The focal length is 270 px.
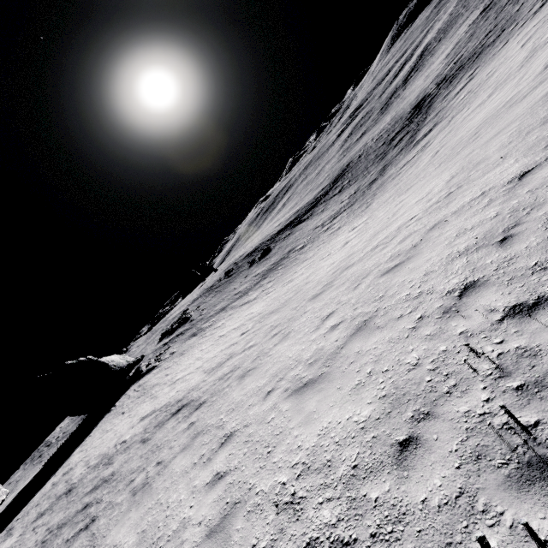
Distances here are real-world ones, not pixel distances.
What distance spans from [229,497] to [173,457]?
4177 mm

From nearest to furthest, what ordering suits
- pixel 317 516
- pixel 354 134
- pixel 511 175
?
pixel 317 516, pixel 511 175, pixel 354 134

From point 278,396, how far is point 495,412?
4.32 metres

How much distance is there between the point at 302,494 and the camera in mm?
3555

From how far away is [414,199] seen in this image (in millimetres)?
13000

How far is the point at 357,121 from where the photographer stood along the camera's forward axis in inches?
2985

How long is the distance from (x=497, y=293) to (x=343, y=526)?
3.72m

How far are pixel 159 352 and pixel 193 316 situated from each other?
6647mm

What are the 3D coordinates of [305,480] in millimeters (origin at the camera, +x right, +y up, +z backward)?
(423, -2799, -3709)

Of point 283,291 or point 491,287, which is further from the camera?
point 283,291

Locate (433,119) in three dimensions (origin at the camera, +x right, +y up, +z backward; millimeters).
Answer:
(15991, 15476, -27438)

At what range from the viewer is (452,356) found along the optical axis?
3701 mm

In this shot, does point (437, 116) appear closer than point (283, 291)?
No

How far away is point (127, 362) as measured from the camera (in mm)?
26625

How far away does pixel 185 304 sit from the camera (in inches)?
1953

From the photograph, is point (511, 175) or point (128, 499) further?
point (128, 499)

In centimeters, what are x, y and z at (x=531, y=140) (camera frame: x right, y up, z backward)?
(739, 382, -787)

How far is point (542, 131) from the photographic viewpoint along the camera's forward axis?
7840 mm

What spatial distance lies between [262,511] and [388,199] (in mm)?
20232

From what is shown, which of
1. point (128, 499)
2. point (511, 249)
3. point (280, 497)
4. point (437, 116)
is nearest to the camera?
point (280, 497)

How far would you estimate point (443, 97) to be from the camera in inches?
1168

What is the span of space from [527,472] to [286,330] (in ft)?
26.8

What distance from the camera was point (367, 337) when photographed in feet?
18.3
